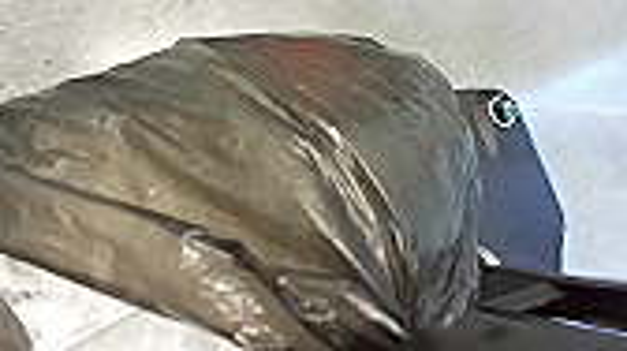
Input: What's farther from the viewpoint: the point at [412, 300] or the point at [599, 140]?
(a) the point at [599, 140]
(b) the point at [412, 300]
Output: a
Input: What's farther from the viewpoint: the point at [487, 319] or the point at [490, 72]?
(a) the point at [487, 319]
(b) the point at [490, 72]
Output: b
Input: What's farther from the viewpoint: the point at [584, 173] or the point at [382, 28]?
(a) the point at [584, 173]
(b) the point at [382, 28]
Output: a
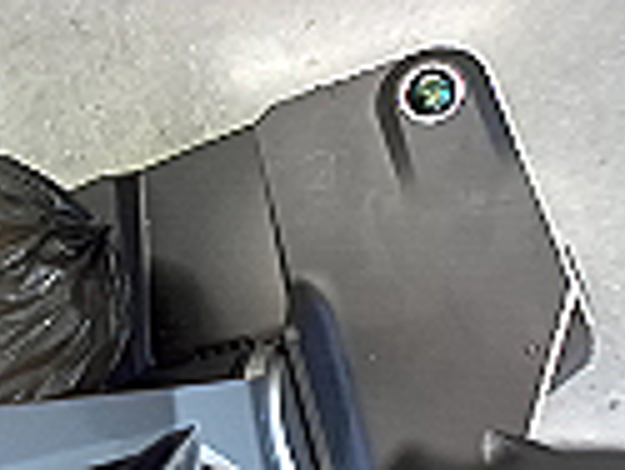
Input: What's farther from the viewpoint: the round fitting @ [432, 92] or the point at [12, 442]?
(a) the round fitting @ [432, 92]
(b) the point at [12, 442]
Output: a
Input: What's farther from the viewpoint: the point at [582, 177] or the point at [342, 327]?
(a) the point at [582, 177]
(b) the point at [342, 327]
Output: a
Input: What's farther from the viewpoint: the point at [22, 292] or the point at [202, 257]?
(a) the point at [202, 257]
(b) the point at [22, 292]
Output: a
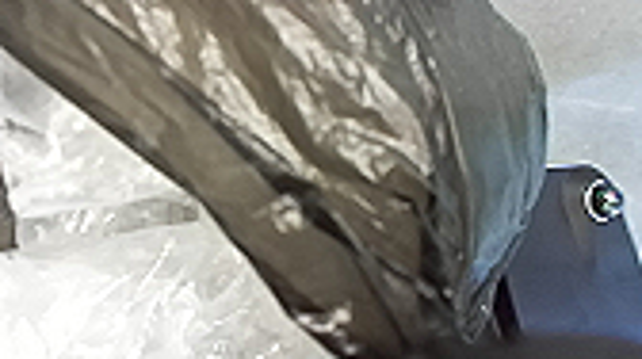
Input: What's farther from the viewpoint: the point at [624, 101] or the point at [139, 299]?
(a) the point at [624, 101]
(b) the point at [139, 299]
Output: a
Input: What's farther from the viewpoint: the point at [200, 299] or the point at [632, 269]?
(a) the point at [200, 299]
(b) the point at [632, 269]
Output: b
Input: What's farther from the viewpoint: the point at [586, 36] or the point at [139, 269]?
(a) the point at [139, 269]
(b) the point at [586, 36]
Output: b
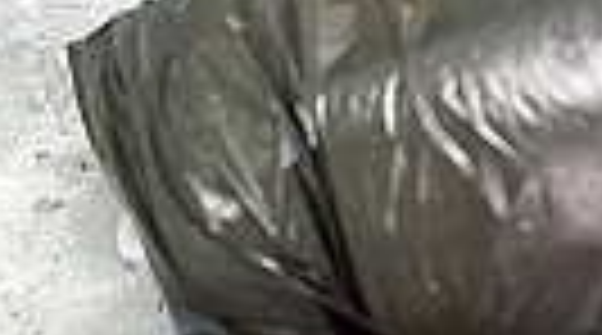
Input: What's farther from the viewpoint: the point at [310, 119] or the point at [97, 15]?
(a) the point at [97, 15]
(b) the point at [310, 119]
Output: a
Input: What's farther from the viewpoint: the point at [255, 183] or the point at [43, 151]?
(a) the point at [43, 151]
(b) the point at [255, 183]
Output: a
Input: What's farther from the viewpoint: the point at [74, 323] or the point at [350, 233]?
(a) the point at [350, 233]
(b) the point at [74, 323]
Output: b
